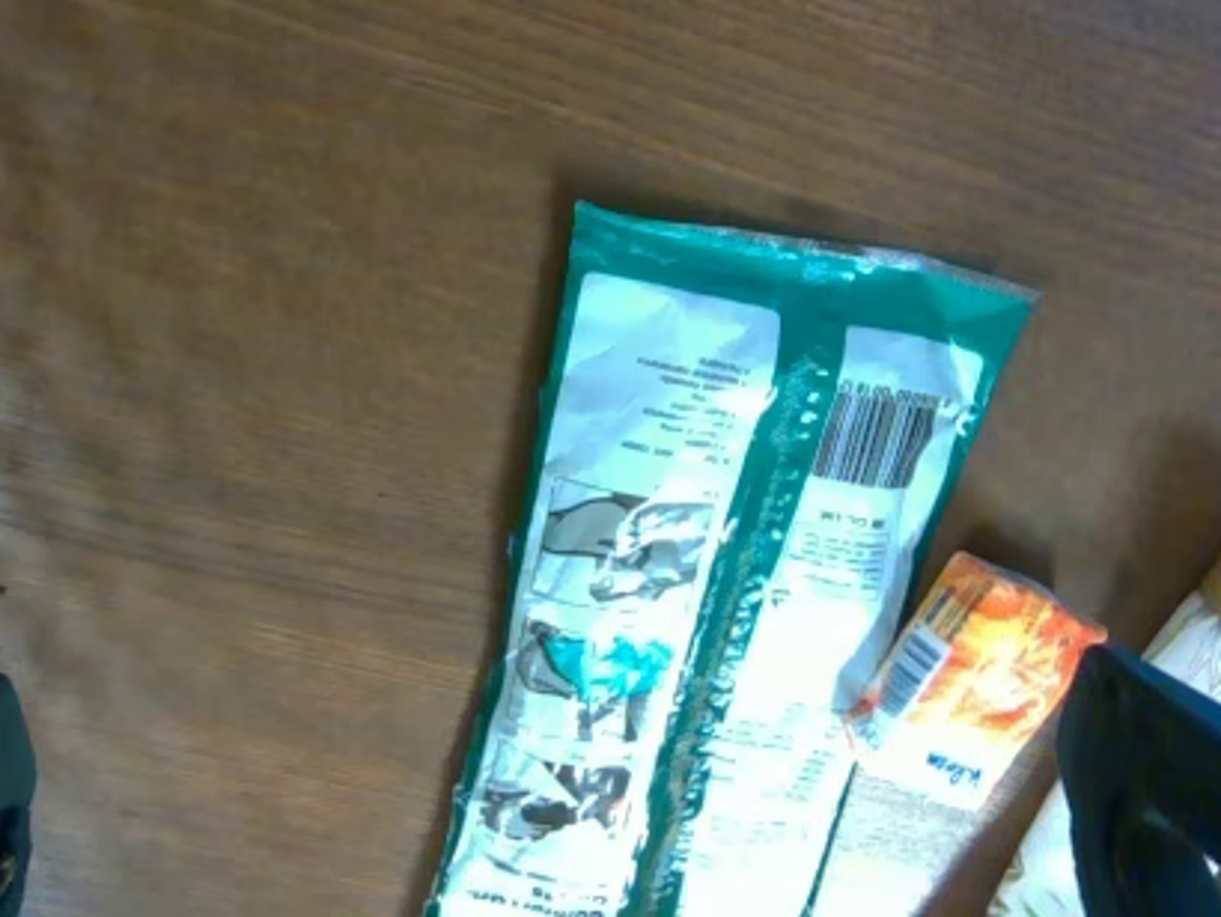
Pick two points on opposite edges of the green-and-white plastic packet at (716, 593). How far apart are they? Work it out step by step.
Physical size ≈ 12.7 cm
Endpoints: (513, 550), (894, 632)
Size in pixels = √((894 − 513)² + (632 − 550)²) = 390 px
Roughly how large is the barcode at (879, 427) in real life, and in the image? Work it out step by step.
Physical size ≈ 3.0 cm
Endpoints: (867, 483), (888, 388)
Size in pixels = √((888 − 867)² + (483 − 388)²) = 97 px
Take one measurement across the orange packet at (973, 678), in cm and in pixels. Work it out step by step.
Physical size ≈ 7.6 cm
Endpoints: (904, 783), (1034, 588)
Size in pixels = √((1034 − 904)² + (783 − 588)²) = 234 px
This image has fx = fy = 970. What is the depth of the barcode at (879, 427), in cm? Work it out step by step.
Distance = focal length × physical size / size in pixels = 970 × 3.0 / 97 = 30.0 cm
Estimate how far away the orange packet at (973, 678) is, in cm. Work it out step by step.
Distance = focal length × physical size / size in pixels = 970 × 7.6 / 234 = 31.5 cm
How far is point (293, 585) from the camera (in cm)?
31.2
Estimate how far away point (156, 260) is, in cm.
28.5
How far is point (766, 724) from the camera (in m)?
0.320
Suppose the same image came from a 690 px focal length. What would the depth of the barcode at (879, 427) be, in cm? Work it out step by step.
Distance = focal length × physical size / size in pixels = 690 × 3.0 / 97 = 21.3 cm
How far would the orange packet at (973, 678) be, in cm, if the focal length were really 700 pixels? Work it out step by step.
Distance = focal length × physical size / size in pixels = 700 × 7.6 / 234 = 22.7 cm
